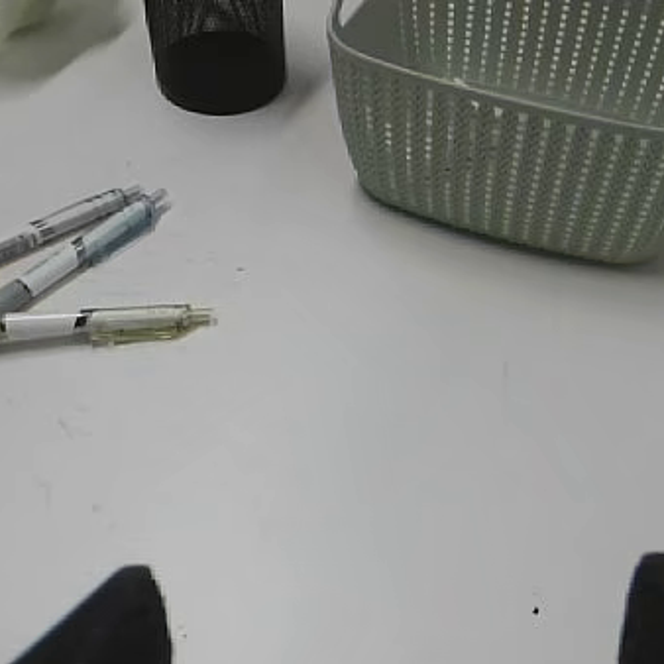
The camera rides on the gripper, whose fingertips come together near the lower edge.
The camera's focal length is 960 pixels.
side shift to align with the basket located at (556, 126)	Right by 75 millimetres.
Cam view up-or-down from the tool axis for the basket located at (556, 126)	Up.
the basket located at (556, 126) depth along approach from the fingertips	346 millimetres.
